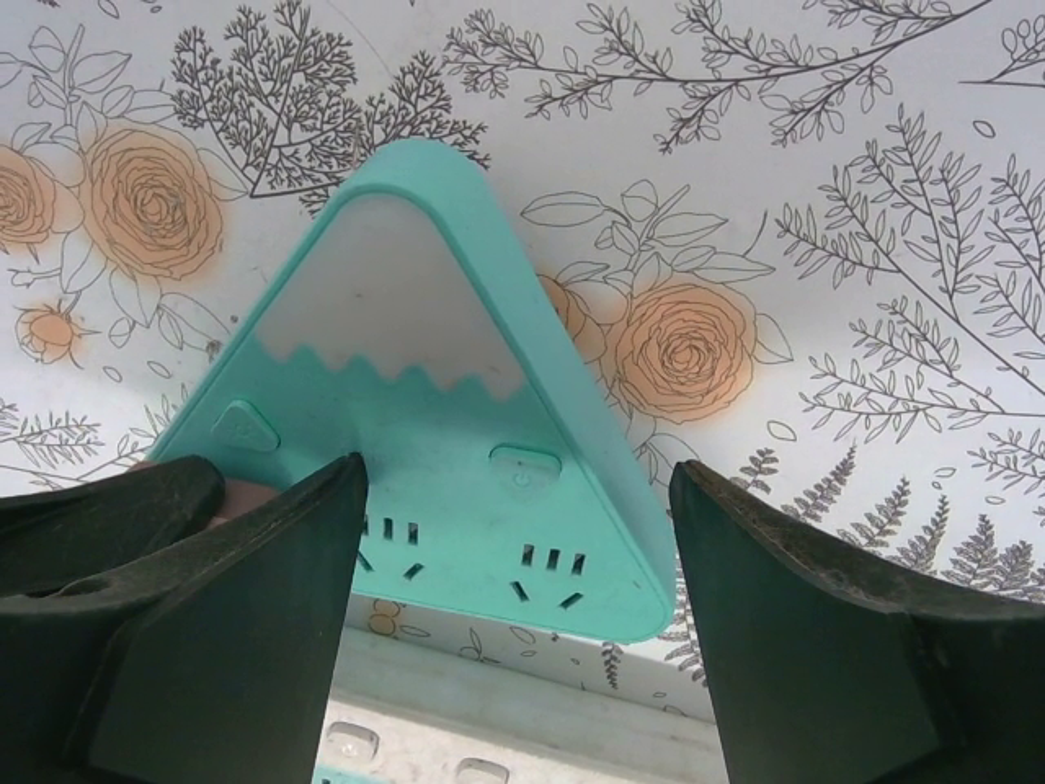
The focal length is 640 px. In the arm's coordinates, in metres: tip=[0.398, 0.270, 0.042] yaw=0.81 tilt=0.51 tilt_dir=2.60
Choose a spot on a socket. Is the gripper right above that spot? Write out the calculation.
Socket: at (441, 409)
Where the gripper would land: (518, 471)
Gap right in the image: about -0.014 m
Gap up in the image: about 0.019 m
Image right, in the arm's axes = (cos(yaw), sin(yaw)) = (cos(0.81), sin(0.81)) = (0.689, 0.724)
Image up, in the arm's axes = (-sin(yaw), cos(yaw)) = (-0.724, 0.689)
Move = gap right * image right + gap up * image up = -0.014 * (0.689, 0.724) + 0.019 * (-0.724, 0.689) = (-0.023, 0.003) m
New position = tip + move = (0.398, 0.270) + (-0.023, 0.003) = (0.375, 0.273) m
Length of the move = sqrt((-0.023)^2 + 0.003^2) = 0.023 m
Lined up (within 0.02 m)? 0.023 >= 0.02, so no
